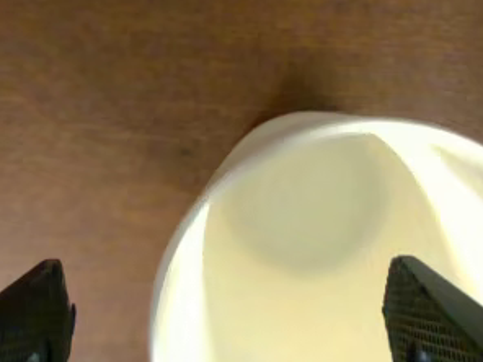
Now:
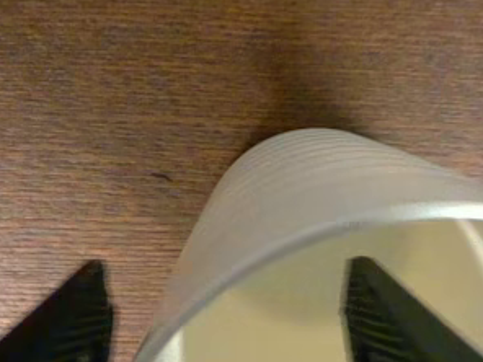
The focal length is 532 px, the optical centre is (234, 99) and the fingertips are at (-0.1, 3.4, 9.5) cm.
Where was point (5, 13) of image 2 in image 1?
[63, 20]
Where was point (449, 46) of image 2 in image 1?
[416, 49]
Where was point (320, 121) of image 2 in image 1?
[312, 108]
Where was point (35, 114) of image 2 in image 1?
[83, 101]
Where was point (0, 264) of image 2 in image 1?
[49, 225]
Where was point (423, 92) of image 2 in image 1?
[395, 85]
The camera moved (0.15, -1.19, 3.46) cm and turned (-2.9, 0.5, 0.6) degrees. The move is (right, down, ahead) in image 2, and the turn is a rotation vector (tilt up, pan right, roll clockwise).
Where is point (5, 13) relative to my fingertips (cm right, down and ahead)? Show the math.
In image 1: (63, 20)
Lens distortion: small
Corrected for the turn = (63, 20) rotated by (2.9, -0.5, -0.6) degrees = (55, -6)
Disparity in x = 55 - 5 = 50 px
Pixels from centre = 55 - 234 = -179 px
Depth = (focal length × move right - pixels from centre × move ahead) / disparity = (532 × 0.15 - (-179) × 3.46) / 50 = (79.8 - (-619.34)) / 50 = 699.14 / 50 = 14.0 cm
Right of the camera = (x - centre x) × depth / focal length = (5 - 234) × 14.0 / 532 = -6.0 cm
Down from the camera = (y - centre y) × depth / focal length = (13 - 99) × 14.0 / 532 = -2.3 cm
From the fingertips = (right, down, depth) - fingertips = (-6.0, -2.3, 14.0) - (-0.1, 3.4, 9.5) = (-5.9, -5.7, 4.5) cm
Would closing now pinch that exact spot? no
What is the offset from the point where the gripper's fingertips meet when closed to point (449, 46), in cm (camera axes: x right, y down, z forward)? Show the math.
In image 1: (416, 49)
Lens distortion: small
Corrected for the turn = (416, 49) rotated by (2.9, -0.5, -0.6) degrees = (411, 20)
Disparity in x = 411 - 449 = -38 px
Pixels from centre = 411 - 234 = 177 px
Depth = (focal length × move right - pixels from centre × move ahead) / disparity = (532 × 0.15 - 177 × 3.46) / (-38) = (79.8 - 612.42) / (-38) = -532.62 / (-38) = 14.0 cm
Right of the camera = (x - centre x) × depth / focal length = (449 - 234) × 14.0 / 532 = 5.7 cm
Down from the camera = (y - centre y) × depth / focal length = (46 - 99) × 14.0 / 532 = -1.4 cm
From the fingertips = (right, down, depth) - fingertips = (5.7, -1.4, 14.0) - (-0.1, 3.4, 9.5) = (5.8, -4.8, 4.5) cm
Would closing now pinch that exact spot? no
